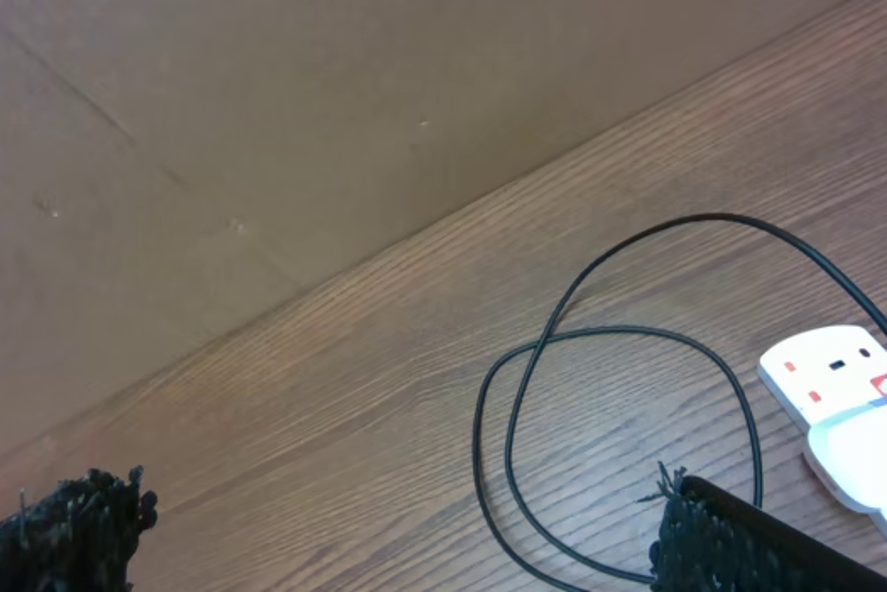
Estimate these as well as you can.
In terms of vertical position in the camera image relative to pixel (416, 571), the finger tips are further up.
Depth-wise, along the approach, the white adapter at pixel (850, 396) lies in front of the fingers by 20.5 centimetres.
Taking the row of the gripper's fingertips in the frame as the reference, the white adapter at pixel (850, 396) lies above it.
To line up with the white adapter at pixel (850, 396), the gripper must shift right.
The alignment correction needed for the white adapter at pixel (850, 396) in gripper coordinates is 26.9 centimetres right and 11.7 centimetres down.
